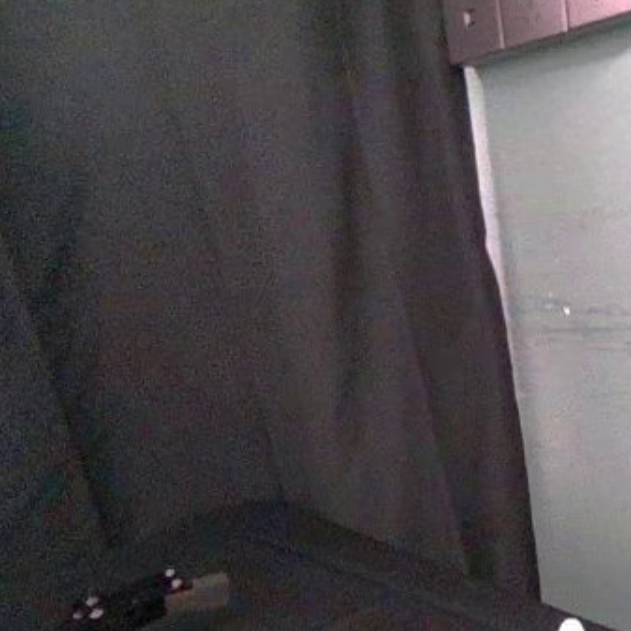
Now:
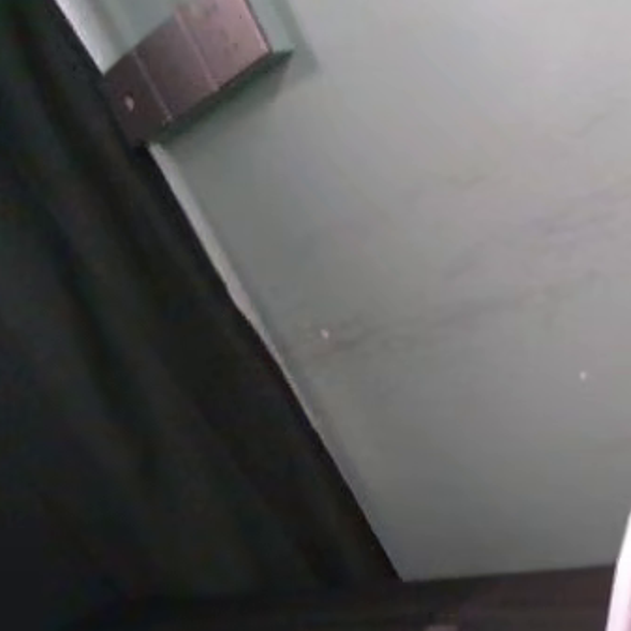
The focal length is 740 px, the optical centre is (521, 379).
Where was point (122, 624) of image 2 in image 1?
[283, 529]
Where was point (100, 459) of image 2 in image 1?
[311, 358]
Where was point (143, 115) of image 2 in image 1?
[475, 35]
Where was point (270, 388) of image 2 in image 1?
[490, 346]
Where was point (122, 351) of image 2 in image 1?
[368, 260]
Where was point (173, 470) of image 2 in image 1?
[370, 393]
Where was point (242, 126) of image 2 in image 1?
[570, 76]
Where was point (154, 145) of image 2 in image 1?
[469, 68]
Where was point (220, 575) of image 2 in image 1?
[375, 509]
